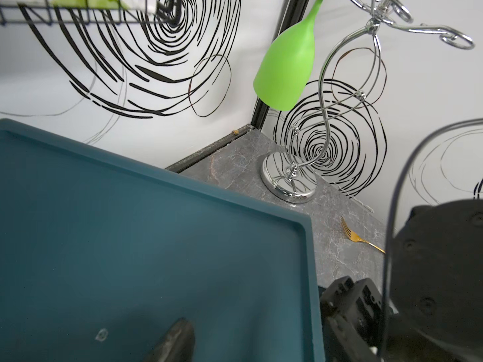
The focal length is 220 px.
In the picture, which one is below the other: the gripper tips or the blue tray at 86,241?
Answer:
The gripper tips appear below the blue tray at 86,241 in the picture.
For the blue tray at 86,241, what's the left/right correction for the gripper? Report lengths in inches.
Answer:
Centering the tool tip on the blue tray at 86,241 calls for a sideways translation of 3 in to the left.
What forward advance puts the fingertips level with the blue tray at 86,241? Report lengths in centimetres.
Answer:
The blue tray at 86,241 lies ahead of the gripper tips, along the gripper axis, by 3 cm.
